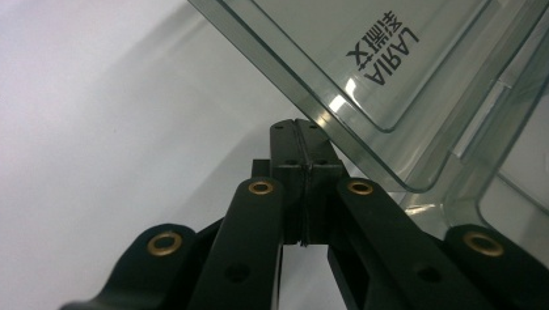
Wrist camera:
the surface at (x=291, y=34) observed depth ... 121 millimeters
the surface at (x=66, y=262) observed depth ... 92 millimeters
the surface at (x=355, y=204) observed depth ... 72 millimeters
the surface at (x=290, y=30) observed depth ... 122 millimeters
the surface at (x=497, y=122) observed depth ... 115 millimeters
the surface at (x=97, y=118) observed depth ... 106 millimeters
